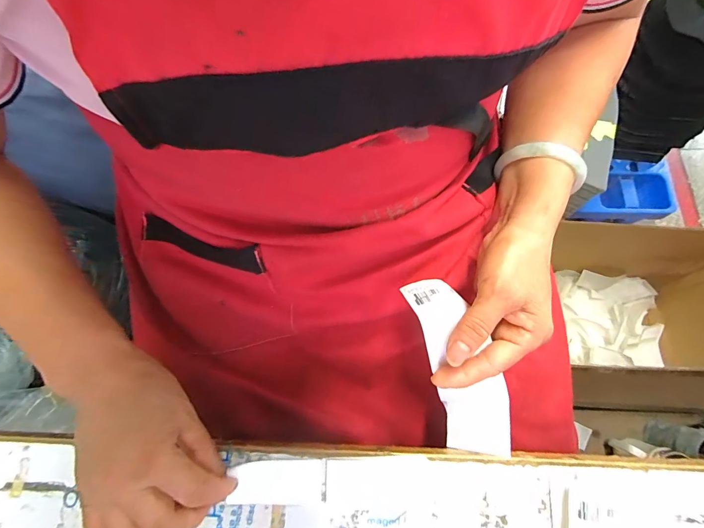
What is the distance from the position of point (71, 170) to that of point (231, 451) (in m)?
0.591

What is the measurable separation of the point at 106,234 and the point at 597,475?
872 mm

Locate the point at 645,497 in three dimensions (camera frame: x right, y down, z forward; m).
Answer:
(0.219, 0.174, 0.250)

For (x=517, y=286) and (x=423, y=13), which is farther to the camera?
(x=517, y=286)

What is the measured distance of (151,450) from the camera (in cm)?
21.6

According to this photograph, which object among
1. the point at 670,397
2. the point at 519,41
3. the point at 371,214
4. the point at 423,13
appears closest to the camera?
the point at 423,13

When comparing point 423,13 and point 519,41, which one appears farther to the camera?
point 519,41

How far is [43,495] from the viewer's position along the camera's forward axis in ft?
0.914

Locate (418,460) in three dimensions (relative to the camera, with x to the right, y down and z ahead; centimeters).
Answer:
(5.4, 15.9, 27.3)

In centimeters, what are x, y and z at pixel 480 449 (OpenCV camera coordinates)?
(11.0, 16.0, 29.0)

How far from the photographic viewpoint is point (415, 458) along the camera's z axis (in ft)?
0.899

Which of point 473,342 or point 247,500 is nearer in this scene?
point 473,342

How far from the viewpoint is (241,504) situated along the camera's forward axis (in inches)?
10.64

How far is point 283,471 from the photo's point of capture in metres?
0.274

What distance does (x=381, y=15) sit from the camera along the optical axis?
0.153 metres

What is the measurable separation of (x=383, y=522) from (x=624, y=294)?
39.78 inches

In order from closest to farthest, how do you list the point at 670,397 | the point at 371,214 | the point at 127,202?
the point at 371,214
the point at 127,202
the point at 670,397

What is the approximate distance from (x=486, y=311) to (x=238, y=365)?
9.48 inches

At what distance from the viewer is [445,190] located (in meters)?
0.286

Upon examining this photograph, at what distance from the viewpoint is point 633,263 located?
0.931m

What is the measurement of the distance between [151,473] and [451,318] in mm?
229

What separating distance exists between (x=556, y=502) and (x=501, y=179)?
0.856 ft

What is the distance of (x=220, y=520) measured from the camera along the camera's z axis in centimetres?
26.7
